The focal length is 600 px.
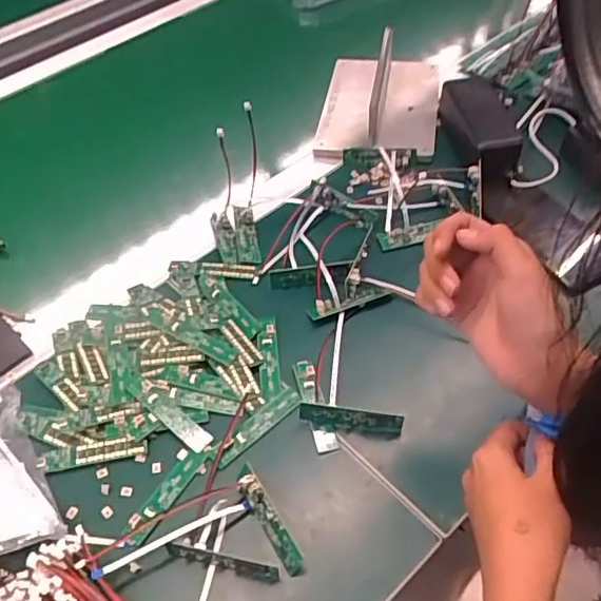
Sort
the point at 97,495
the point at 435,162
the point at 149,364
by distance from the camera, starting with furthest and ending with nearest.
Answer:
the point at 435,162 > the point at 149,364 > the point at 97,495

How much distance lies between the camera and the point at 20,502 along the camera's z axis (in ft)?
1.481

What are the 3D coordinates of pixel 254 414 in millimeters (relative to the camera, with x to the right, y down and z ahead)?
(-38, 94, 497)

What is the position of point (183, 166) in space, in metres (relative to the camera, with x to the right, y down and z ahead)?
(-0.278, -0.321, 1.439)

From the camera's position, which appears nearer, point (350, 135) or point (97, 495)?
point (97, 495)

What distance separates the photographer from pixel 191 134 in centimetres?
130.1

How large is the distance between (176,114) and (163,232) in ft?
1.406

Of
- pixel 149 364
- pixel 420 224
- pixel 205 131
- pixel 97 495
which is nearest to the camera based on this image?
pixel 97 495

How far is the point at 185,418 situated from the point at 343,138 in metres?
0.389

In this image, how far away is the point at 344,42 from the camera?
3.278 feet

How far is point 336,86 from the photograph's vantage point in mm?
788

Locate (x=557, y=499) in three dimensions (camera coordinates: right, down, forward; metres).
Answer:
(0.146, 0.113, 0.342)

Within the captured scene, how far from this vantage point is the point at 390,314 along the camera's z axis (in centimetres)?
55.8

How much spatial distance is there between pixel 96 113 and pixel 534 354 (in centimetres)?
91.4

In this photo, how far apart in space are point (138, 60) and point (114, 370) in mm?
651

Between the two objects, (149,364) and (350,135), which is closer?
(149,364)

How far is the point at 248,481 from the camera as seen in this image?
44.9 cm

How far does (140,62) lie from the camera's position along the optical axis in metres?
0.985

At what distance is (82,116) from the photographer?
1.011 m

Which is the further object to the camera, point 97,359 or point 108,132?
point 108,132

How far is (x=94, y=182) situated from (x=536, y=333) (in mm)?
1122

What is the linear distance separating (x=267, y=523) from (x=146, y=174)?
1078 millimetres

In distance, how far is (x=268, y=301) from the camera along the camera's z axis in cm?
57.2
